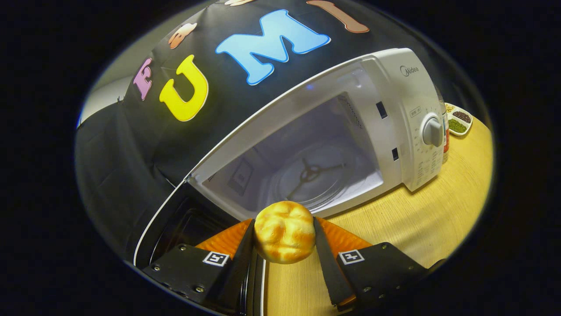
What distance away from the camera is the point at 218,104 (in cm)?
48.5

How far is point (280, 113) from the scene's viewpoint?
13.5cm

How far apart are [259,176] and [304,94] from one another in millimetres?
307

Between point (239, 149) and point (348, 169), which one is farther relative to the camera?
point (348, 169)

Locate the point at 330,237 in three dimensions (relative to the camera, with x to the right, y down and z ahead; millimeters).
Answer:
(37, 68, 96)

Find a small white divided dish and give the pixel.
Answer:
(460,120)

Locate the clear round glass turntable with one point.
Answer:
(315, 175)

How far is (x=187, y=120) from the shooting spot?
0.52 meters

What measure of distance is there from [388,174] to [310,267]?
21.2 centimetres

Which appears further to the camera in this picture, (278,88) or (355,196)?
(278,88)

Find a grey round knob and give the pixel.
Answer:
(432, 131)

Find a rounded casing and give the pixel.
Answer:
(394, 74)

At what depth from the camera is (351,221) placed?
0.21m

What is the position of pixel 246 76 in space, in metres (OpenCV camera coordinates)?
(-0.138, -0.365, 0.416)

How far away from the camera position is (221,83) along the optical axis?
1.421ft

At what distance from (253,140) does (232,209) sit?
153 mm

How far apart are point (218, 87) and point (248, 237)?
1.909 feet

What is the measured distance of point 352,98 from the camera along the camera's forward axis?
4.83 inches

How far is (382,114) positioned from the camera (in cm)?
12.5

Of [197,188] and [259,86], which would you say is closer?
[197,188]

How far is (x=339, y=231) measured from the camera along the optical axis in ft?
0.34
